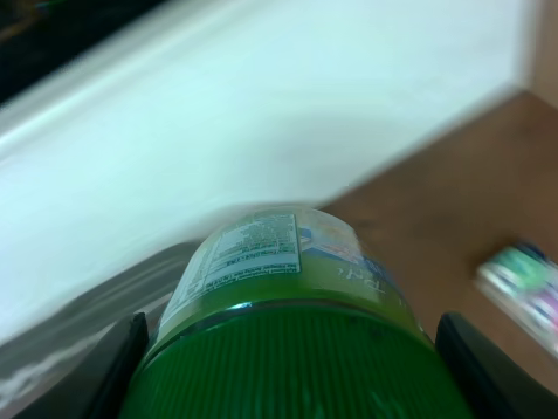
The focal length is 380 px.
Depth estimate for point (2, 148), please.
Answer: Maybe 16.7in.
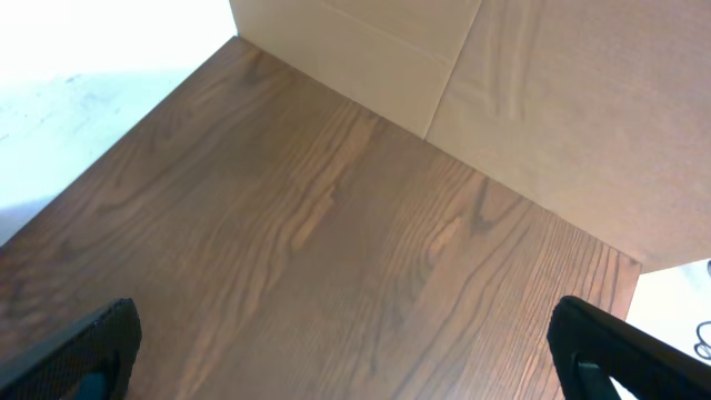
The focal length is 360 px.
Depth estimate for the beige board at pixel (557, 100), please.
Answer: Maybe 15.9in.
